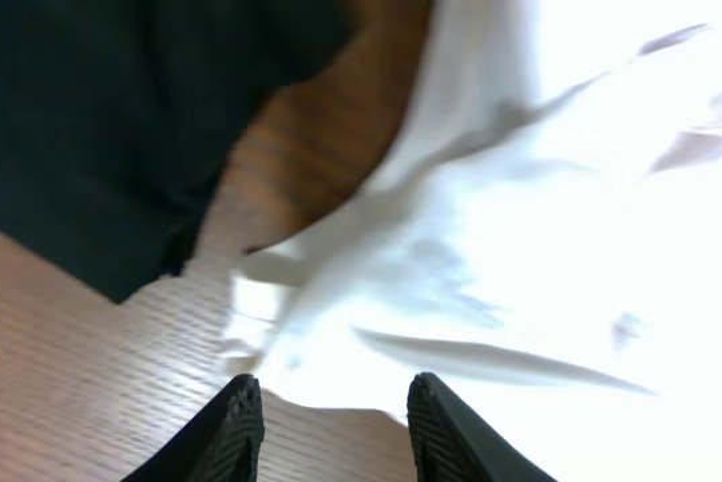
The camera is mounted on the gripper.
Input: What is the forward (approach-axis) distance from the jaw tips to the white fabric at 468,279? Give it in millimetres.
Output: 83
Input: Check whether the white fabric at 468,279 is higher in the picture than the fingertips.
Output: yes
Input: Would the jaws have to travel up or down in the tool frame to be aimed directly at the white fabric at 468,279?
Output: down
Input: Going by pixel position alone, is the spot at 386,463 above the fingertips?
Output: no
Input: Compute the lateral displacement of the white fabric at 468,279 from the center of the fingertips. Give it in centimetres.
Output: 5.5 right
